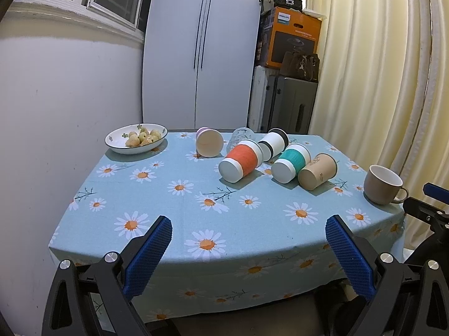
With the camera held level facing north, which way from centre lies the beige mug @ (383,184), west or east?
East

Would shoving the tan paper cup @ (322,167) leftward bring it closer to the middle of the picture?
Yes

